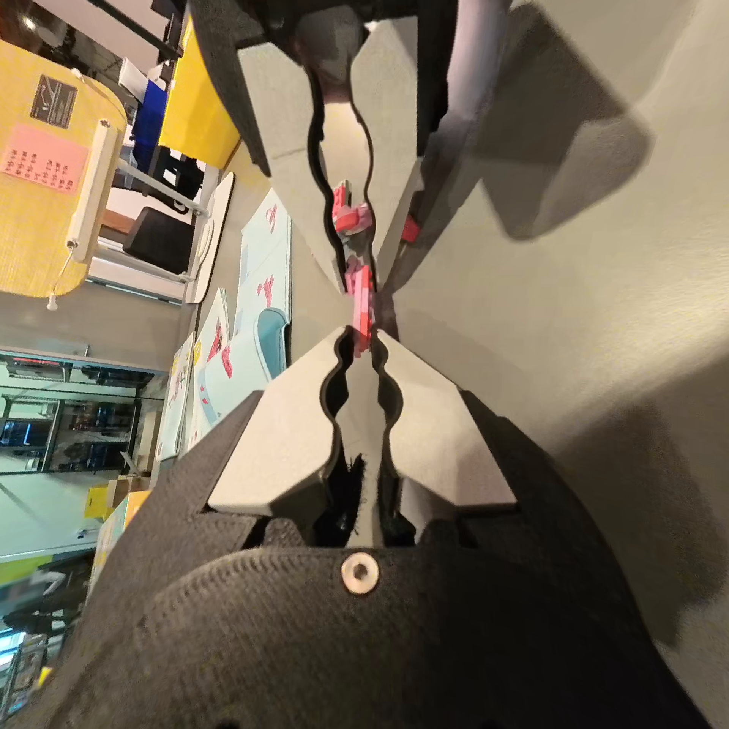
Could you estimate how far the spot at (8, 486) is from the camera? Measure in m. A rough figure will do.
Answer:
4.6 m
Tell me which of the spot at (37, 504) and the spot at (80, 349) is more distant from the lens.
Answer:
The spot at (37, 504)
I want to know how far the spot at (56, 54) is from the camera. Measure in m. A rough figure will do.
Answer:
4.9 m
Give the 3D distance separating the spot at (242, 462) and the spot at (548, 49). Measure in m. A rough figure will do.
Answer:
0.2 m
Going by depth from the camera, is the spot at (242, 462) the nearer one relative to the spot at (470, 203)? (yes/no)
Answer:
Yes
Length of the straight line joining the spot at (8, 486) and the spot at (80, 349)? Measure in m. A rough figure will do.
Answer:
3.2 m
